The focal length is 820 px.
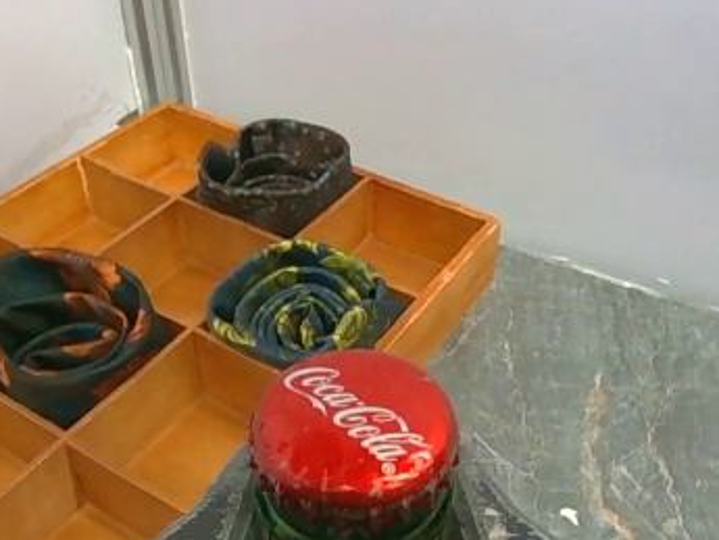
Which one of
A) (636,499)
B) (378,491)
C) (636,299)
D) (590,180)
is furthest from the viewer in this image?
(590,180)

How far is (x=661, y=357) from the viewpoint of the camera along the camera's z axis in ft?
1.52

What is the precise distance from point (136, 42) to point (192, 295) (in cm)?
24.2

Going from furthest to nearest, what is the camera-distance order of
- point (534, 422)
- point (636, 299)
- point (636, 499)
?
point (636, 299), point (534, 422), point (636, 499)

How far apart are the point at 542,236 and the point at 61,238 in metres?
0.32

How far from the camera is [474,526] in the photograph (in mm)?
99

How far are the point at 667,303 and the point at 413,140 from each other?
209 mm

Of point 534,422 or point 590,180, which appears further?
point 590,180

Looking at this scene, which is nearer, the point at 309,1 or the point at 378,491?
the point at 378,491

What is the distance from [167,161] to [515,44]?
0.25m

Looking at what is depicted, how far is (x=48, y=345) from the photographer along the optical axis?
1.292ft

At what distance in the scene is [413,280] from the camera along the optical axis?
1.619 ft

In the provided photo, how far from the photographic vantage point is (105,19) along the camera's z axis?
0.60 meters

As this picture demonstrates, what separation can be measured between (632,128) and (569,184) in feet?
0.19

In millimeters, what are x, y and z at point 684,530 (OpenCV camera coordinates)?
(154, 123, 371)

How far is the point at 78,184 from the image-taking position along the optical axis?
1.738 ft

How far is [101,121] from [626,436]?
0.44m

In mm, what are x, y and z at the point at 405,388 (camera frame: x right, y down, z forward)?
(6, 16, 108)

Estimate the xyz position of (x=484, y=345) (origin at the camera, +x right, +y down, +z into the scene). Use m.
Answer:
(0.072, 0.044, 0.468)

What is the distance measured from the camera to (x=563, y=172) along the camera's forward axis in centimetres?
54.7

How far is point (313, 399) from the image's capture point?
0.346 feet

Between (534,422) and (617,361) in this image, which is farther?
(617,361)

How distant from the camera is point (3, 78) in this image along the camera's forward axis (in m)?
0.53
